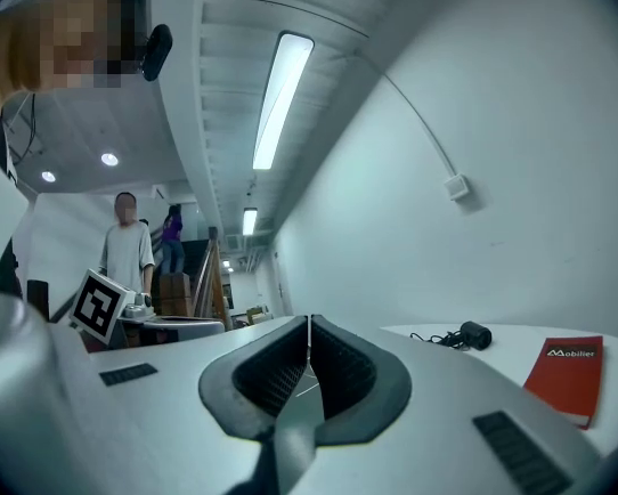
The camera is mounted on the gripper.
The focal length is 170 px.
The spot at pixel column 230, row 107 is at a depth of 113.1 cm.
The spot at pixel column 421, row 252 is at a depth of 80.2 cm.
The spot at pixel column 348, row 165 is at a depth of 123.3 cm.
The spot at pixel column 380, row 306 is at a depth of 111.8 cm.
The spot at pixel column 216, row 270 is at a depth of 270.9 cm.
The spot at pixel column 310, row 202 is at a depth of 191.8 cm.
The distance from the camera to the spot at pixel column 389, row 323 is 105.0 cm.
